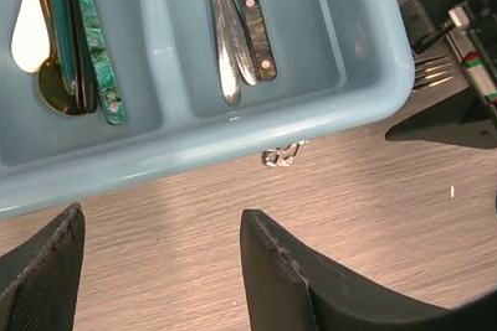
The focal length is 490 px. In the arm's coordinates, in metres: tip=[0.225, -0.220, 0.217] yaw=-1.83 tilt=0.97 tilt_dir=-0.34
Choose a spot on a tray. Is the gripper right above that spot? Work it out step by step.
Tray: at (152, 156)
Spot straight below the gripper: (134, 208)
Error right in the image: about 0.005 m
Error up in the image: about 0.028 m
Image right, in the arm's axes = (cos(yaw), sin(yaw)) = (cos(-1.83), sin(-1.83)) = (-0.256, -0.967)
Image up, in the arm's axes = (-sin(yaw), cos(yaw)) = (0.967, -0.256)
Move = error right * image right + error up * image up = 0.005 * (-0.256, -0.967) + 0.028 * (0.967, -0.256) = (0.026, -0.012) m
Target = tip + move = (0.225, -0.220) + (0.026, -0.012) = (0.251, -0.232) m
Distance to move = sqrt(0.026^2 + (-0.012)^2) = 0.029 m
Lined up (within 0.02 m)? 0.029 >= 0.02, so no
